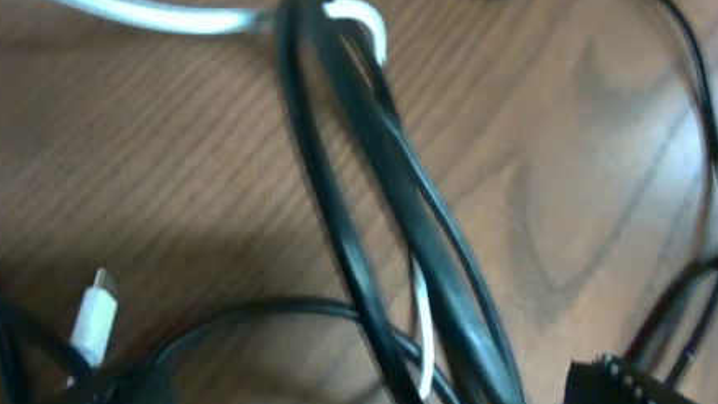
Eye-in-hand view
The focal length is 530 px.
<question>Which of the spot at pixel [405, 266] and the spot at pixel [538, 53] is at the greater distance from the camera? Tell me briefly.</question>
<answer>The spot at pixel [538, 53] lies farther out.</answer>
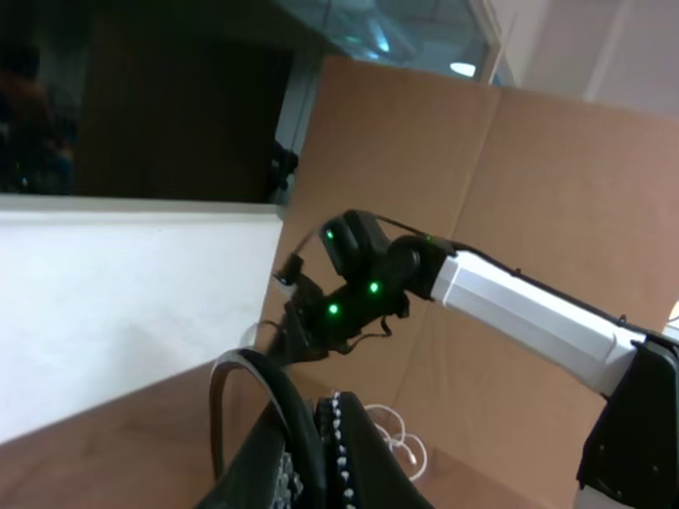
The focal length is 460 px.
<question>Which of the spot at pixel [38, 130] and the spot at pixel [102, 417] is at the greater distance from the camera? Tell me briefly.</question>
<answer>The spot at pixel [102, 417] lies farther out.</answer>
